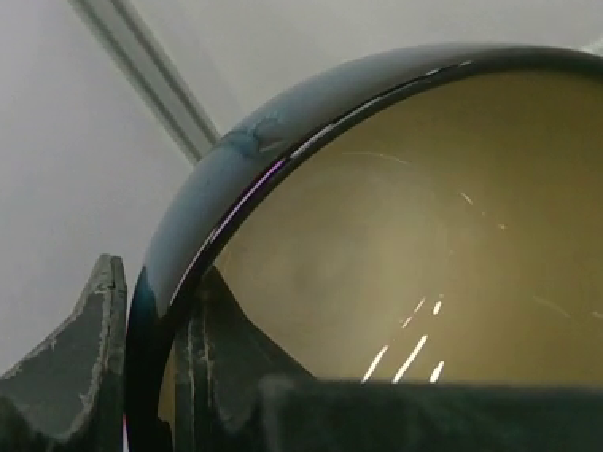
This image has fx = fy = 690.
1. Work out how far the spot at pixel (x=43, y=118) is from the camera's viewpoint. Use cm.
around 48.4 cm
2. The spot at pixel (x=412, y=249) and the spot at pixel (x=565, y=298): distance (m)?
around 0.036 m
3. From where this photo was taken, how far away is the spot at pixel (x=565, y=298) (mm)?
around 176 mm
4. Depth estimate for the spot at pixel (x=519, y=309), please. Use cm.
around 18.1 cm
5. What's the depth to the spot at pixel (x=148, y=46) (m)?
around 0.557 m
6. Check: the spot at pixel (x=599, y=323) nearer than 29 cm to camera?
yes
